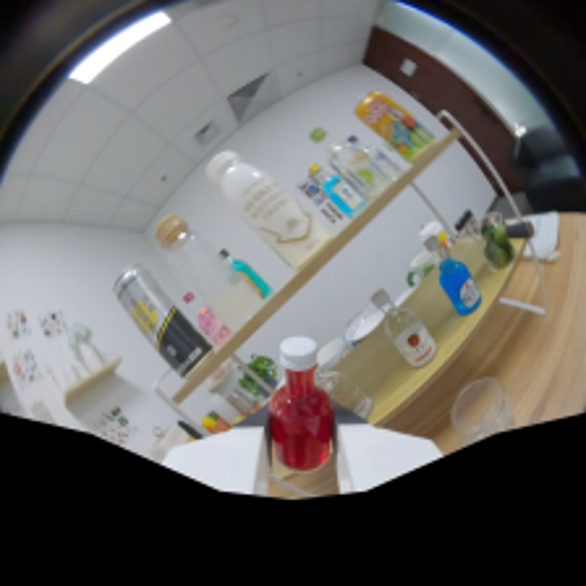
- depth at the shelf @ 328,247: 18.2 centimetres
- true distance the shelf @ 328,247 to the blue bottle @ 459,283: 15.3 centimetres
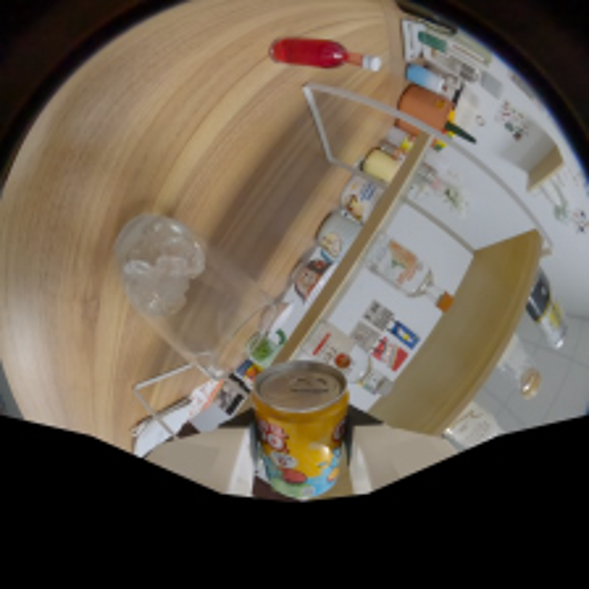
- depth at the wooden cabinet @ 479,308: 21.3 centimetres
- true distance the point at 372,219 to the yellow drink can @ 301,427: 15.7 centimetres
